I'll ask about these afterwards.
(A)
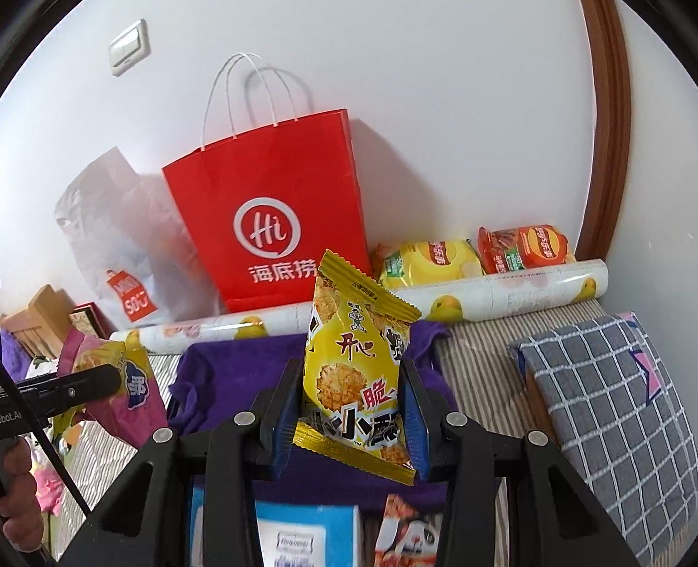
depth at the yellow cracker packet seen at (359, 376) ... 90 mm
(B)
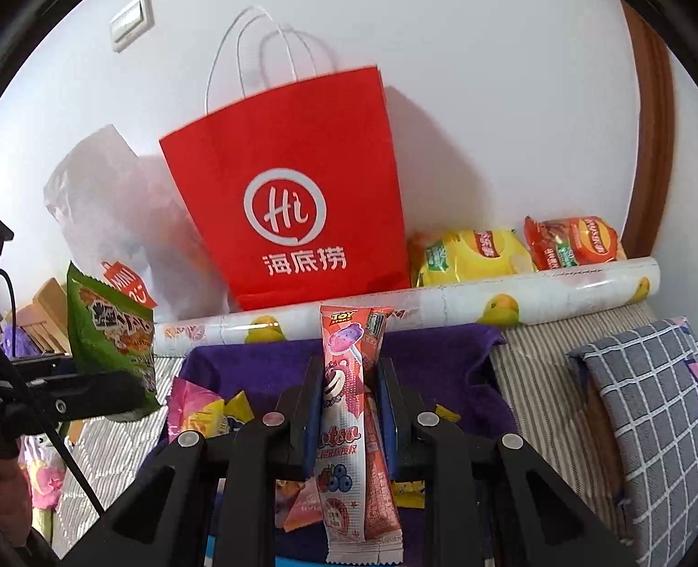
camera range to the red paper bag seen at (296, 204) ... 259 mm
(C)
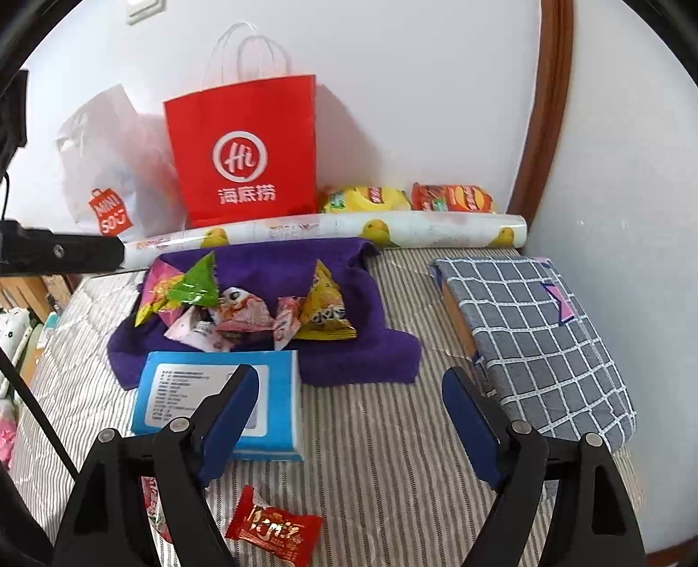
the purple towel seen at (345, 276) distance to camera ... 381 mm
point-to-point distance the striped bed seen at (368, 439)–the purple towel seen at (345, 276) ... 216 mm
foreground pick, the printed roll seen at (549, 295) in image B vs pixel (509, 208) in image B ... The printed roll seen at (549, 295) in image B
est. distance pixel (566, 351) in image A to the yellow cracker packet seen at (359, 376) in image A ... 302 mm
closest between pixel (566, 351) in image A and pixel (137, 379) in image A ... Pixel (137, 379) in image A
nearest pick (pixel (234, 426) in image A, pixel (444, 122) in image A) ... Pixel (234, 426) in image A
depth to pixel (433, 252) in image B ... 334 mm
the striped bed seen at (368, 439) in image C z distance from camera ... 233 mm
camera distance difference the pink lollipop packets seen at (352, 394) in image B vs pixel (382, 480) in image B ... 21 mm
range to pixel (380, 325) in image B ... 128 mm
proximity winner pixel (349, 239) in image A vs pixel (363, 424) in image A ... Pixel (363, 424) in image A
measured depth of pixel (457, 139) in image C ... 493 mm
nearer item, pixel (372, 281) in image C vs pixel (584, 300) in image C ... Pixel (372, 281) in image C
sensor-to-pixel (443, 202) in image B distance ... 369 mm
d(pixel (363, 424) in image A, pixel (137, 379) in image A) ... 164 mm
